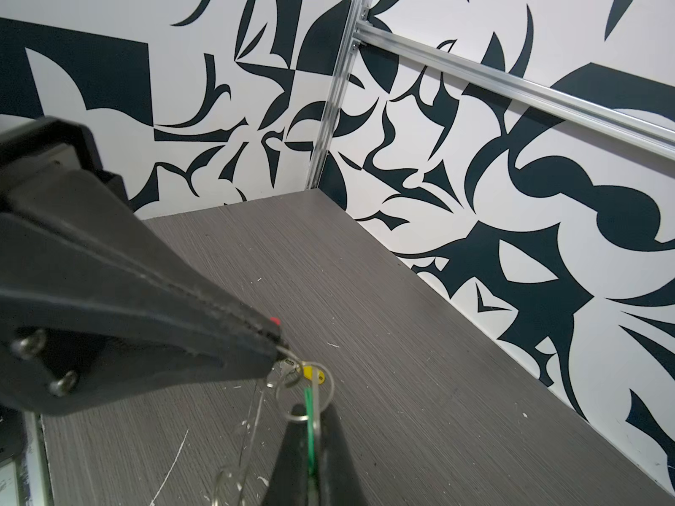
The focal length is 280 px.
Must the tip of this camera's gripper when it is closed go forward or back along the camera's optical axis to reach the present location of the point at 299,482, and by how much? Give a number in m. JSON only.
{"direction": "back", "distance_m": 0.030}

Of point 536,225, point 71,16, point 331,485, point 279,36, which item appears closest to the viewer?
point 331,485

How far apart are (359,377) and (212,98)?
60.7 cm

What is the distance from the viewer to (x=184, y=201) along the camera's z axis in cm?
68.8

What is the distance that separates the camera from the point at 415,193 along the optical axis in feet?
2.414

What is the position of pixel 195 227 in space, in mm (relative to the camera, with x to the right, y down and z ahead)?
(-317, -53, 600)

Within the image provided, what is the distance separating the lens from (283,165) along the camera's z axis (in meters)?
0.847

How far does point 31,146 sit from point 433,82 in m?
0.713

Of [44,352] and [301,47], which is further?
[301,47]

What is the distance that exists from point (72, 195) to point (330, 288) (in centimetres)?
53.9

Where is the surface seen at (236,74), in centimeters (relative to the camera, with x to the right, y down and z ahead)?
(-22.5, -36.4, 60.5)

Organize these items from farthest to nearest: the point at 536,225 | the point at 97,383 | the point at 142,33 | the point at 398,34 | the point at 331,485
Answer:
the point at 398,34, the point at 536,225, the point at 142,33, the point at 97,383, the point at 331,485

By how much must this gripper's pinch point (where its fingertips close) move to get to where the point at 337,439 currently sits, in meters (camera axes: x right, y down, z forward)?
(0.009, -0.005, -0.018)

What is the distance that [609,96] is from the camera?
0.479 metres

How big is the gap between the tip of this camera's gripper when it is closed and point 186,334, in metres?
0.048

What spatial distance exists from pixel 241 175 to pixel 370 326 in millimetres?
513

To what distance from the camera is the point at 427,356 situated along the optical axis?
55.6cm

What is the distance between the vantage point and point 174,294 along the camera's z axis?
0.073 metres

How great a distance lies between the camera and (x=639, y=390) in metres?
0.539

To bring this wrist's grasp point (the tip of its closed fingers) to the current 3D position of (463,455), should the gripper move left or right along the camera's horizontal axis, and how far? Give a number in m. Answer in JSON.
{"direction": "right", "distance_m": 0.195}

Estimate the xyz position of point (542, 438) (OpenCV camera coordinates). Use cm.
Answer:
(34.3, 29.4, 51.0)

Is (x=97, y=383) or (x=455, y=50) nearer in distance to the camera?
(x=97, y=383)

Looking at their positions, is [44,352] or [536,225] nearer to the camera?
[44,352]

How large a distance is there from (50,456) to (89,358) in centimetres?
33.7

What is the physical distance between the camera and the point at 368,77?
74.9cm

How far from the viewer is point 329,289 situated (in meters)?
0.599

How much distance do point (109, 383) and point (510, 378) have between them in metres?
0.676
